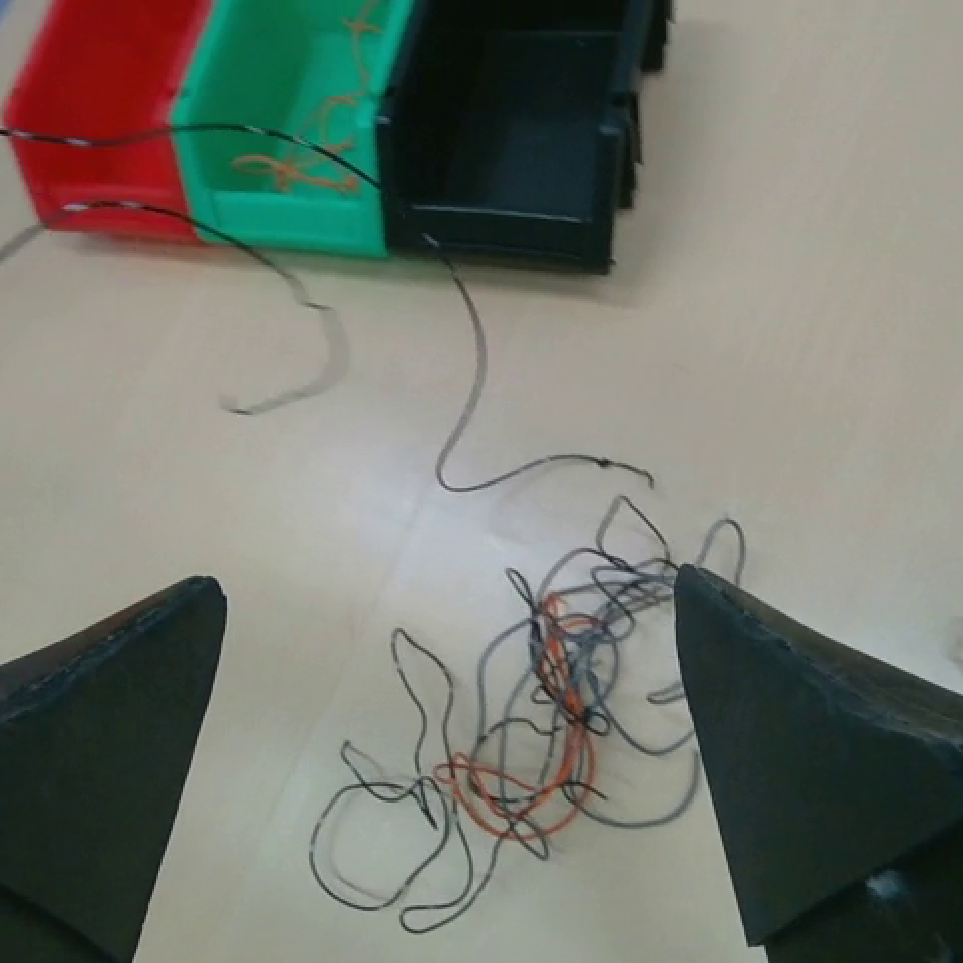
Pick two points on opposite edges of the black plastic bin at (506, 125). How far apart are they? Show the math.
True span ≈ 12.2 cm
Edge pixels: (381, 106), (638, 137)
Apparent span = √((638 - 381)² + (137 - 106)²) = 259 px
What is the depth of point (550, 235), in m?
0.38
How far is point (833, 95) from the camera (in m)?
0.41
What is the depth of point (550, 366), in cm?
40.2
